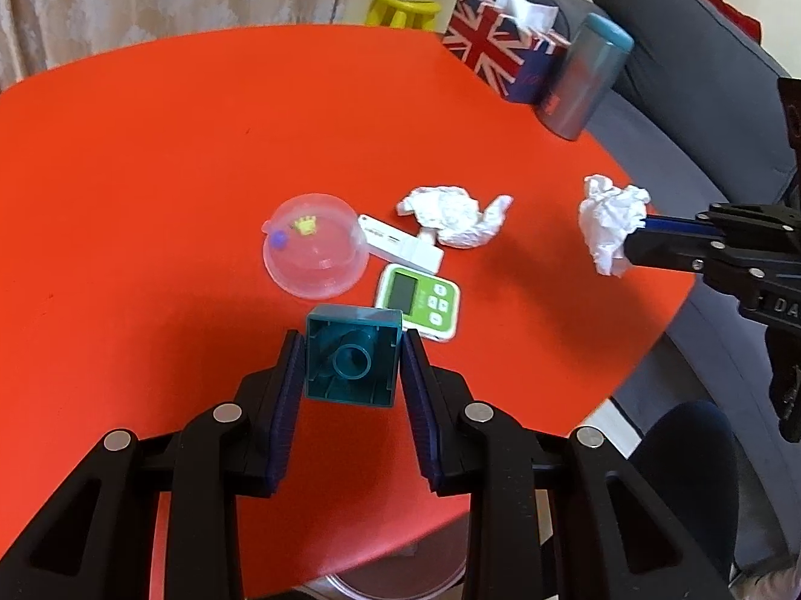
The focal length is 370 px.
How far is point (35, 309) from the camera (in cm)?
15.9
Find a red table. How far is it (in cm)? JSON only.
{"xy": [136, 156], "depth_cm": 24.4}
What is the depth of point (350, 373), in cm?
11.5
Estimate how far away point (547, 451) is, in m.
0.069
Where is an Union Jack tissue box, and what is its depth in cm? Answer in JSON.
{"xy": [506, 48], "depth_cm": 37.6}
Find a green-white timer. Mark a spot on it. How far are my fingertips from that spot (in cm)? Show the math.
Where the fingertips would meet: at (351, 348), depth: about 13.1 cm
Green-white timer: at (421, 302), depth: about 20.8 cm
Ahead = object depth - fingertip depth = 20.8 - 13.1 = 7.7 cm
Right of the fingertips: about 4.0 cm
Down from the fingertips: about -0.6 cm
Distance = sqrt(ahead^2 + right^2 + down^2) = sqrt(7.7^2 + 4.0^2 + (-0.6)^2) = 8.7 cm
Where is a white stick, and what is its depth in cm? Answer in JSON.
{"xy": [400, 246], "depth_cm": 22.6}
